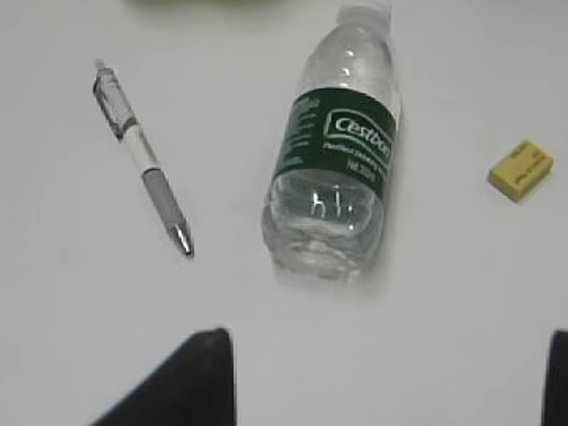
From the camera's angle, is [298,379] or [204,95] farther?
[204,95]

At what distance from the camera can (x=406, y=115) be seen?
0.451 m

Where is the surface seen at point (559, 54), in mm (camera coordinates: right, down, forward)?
(174, -100, 474)

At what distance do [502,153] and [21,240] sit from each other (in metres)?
0.262

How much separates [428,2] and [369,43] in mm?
116

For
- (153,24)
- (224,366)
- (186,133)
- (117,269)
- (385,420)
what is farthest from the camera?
(153,24)

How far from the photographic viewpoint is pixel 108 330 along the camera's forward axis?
385mm

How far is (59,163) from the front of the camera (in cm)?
44.2

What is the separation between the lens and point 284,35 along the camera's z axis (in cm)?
49.2

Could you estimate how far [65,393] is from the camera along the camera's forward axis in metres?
0.369

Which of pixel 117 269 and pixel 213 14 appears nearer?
pixel 117 269

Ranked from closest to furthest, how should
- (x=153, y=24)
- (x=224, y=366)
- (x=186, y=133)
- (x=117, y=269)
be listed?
(x=224, y=366) < (x=117, y=269) < (x=186, y=133) < (x=153, y=24)

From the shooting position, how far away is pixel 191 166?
43.7cm

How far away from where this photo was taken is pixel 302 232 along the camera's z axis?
0.370m

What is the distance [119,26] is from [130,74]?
1.74 inches

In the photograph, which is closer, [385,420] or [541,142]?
[385,420]

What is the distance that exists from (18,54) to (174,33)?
9.3 centimetres

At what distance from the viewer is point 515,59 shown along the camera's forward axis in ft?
1.550

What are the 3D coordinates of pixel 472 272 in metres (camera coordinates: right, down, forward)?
(0.096, 0.031, 0.392)

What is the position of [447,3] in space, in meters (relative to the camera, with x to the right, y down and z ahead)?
(0.108, -0.139, 0.503)

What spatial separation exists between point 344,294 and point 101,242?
5.03 inches

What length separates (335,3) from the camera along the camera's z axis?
0.507 meters

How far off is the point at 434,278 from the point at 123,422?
0.312m
